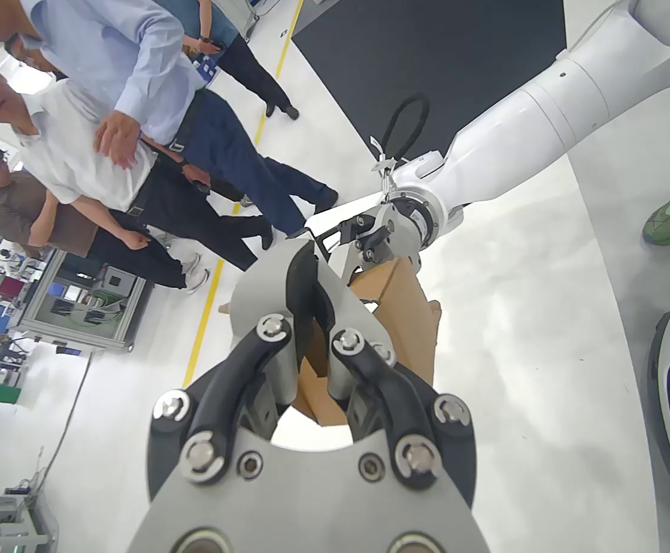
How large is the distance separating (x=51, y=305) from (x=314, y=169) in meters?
2.518

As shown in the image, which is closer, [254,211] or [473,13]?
[473,13]

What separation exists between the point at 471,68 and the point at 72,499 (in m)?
4.115

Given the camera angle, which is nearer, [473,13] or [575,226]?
[575,226]

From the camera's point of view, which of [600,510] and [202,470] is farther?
[600,510]

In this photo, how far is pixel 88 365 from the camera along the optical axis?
3.068 metres

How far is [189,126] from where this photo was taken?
0.963 m

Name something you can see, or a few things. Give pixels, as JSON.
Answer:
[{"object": "cardboard panel", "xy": [403, 317]}]

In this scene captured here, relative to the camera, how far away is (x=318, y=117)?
227.8 centimetres

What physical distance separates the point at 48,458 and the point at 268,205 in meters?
4.119

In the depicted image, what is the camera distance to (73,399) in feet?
9.814

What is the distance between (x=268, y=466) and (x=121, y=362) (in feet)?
11.032

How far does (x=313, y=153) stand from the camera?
2.117m

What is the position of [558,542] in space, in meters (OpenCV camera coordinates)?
(0.272, 0.323, 0.337)

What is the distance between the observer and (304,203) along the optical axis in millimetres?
1924

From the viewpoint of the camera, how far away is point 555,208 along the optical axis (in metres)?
0.482

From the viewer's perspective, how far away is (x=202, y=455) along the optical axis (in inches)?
2.58

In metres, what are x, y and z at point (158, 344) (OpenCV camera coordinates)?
(-1.507, 0.585, 2.327)
